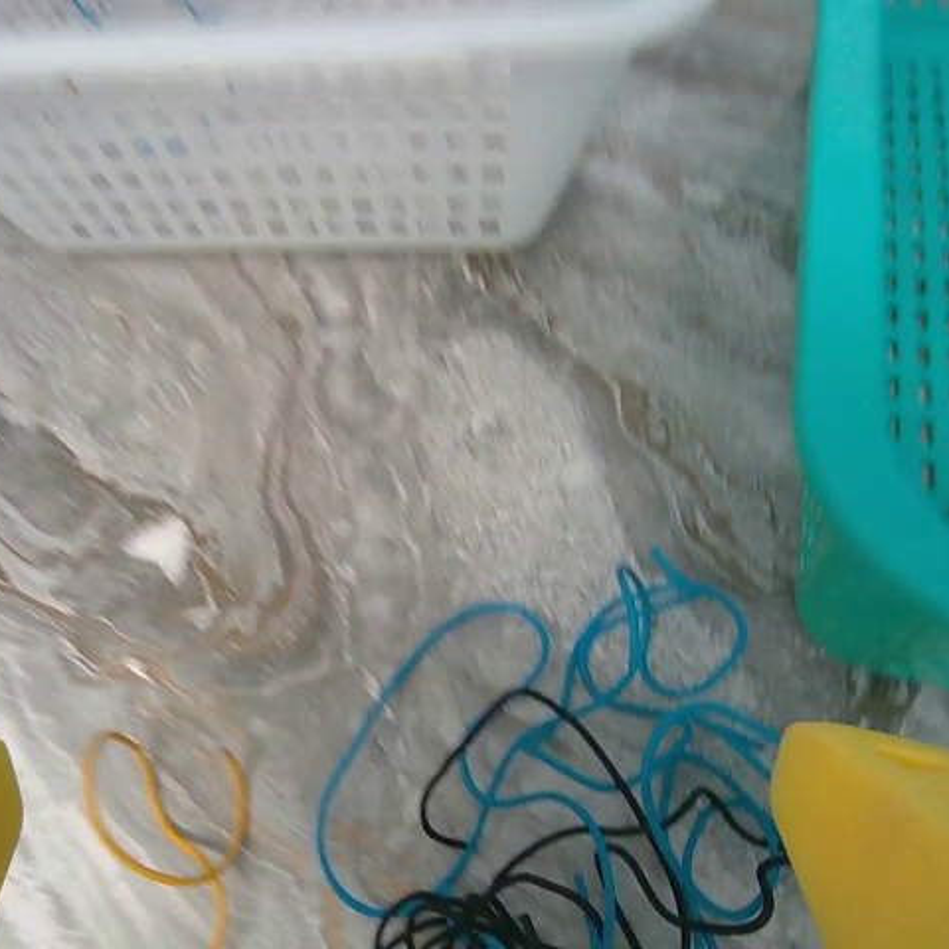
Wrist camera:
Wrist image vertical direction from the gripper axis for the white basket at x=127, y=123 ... up
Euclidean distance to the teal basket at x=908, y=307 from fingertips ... 24.8 cm
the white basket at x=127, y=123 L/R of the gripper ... left
